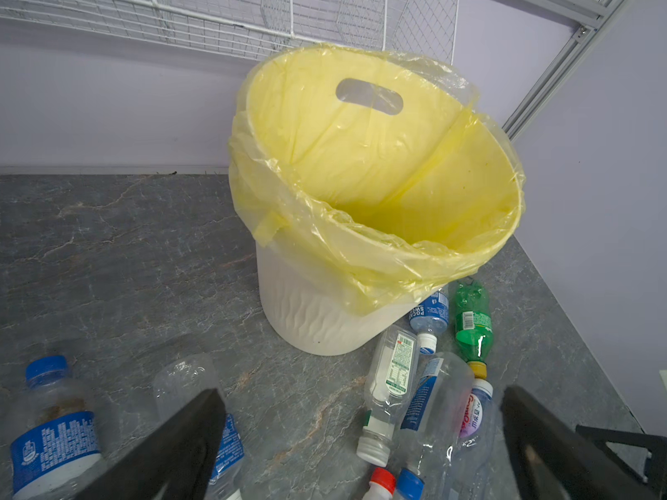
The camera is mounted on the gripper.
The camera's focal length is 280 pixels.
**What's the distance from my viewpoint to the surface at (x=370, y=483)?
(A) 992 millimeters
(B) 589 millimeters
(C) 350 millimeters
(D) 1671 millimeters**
C

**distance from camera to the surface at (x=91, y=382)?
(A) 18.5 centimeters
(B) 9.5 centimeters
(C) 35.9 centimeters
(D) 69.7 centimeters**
C

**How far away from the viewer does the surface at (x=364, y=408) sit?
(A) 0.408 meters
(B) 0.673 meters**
A

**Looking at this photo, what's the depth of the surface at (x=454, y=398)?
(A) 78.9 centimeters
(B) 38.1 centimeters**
B

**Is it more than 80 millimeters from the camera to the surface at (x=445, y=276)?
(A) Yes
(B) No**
A

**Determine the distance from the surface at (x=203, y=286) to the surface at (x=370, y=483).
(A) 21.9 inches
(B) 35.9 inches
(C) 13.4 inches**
C

